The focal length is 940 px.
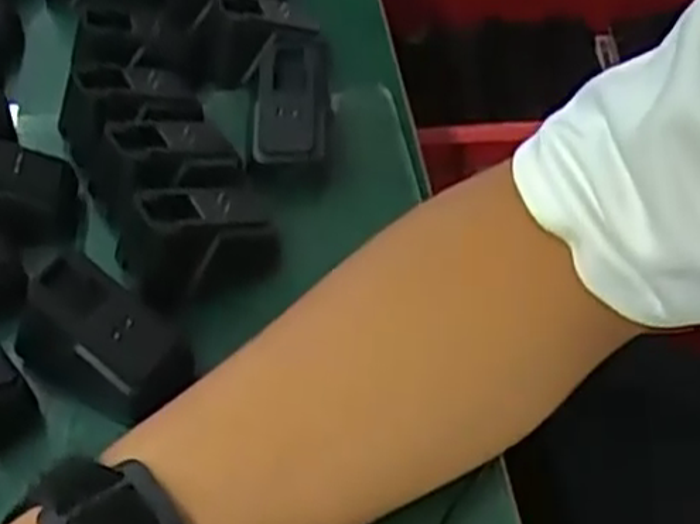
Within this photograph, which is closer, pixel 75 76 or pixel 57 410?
pixel 57 410

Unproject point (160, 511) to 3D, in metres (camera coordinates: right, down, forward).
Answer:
(-0.056, 0.074, 0.278)

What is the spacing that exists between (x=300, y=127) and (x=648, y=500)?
256 mm

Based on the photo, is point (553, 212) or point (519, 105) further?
point (519, 105)

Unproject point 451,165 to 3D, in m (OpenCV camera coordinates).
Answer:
(0.078, -0.074, 0.730)

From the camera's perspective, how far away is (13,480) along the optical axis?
367 millimetres

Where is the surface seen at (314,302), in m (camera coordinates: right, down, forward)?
(-0.013, 0.015, 0.338)

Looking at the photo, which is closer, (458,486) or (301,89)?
(458,486)

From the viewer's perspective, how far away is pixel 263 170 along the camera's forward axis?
0.45m

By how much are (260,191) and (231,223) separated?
0.04 metres

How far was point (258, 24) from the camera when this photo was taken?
49.8cm

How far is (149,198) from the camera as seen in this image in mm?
399

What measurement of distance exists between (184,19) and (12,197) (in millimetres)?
166

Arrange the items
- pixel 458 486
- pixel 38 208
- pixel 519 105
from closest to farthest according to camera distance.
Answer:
pixel 458 486 < pixel 38 208 < pixel 519 105

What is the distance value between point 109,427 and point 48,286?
66 millimetres

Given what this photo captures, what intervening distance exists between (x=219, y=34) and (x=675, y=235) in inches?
11.72

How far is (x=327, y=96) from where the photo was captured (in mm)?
477

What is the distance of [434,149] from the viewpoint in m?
0.71

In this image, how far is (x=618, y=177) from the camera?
0.32 metres

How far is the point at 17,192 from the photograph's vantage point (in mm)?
418

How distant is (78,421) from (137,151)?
4.68 inches

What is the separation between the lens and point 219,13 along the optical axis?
499 mm

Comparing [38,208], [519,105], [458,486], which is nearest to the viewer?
[458,486]
